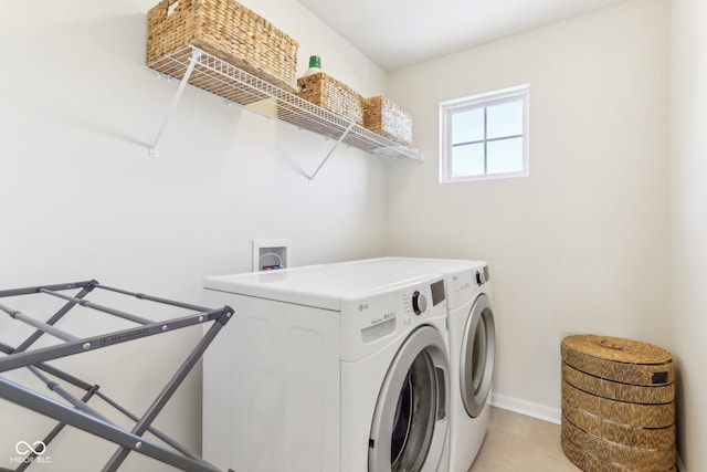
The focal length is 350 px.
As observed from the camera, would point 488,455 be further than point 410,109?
No

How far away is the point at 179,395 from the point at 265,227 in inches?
31.9

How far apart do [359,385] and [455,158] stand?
2.06 m

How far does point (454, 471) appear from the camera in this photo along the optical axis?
4.74ft

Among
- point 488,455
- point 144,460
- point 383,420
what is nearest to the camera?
point 383,420

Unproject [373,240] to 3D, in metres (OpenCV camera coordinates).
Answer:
(0.15, 0.03, 2.62)

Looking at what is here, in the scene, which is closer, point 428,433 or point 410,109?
point 428,433

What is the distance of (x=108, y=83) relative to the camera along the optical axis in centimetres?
119

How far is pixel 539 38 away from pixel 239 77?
1915mm

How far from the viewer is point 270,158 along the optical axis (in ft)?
5.83

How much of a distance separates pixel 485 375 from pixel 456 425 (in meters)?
0.51

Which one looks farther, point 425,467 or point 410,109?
point 410,109

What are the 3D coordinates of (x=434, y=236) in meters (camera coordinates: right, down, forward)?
(0.60, 0.00, 2.55)

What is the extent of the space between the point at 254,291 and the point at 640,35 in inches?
94.5

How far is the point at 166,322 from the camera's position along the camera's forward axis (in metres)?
0.76

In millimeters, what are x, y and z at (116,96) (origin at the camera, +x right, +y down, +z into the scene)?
(-823, -484, 1208)

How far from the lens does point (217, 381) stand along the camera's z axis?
1262 mm

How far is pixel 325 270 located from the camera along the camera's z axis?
1627 millimetres

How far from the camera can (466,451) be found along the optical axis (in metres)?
1.56

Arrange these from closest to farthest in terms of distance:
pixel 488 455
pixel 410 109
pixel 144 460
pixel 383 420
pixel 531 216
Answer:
pixel 383 420, pixel 144 460, pixel 488 455, pixel 531 216, pixel 410 109

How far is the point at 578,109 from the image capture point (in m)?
2.07

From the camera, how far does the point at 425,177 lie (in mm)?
2594

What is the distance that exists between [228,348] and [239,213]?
2.13ft
